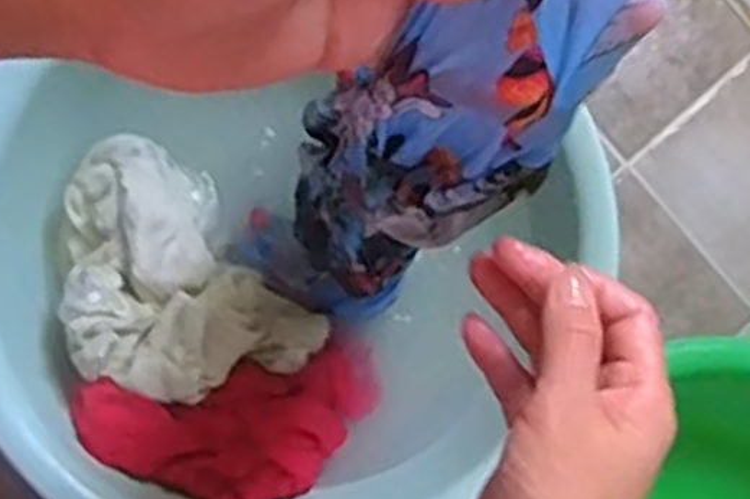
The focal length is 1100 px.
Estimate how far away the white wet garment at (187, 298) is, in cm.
67.5
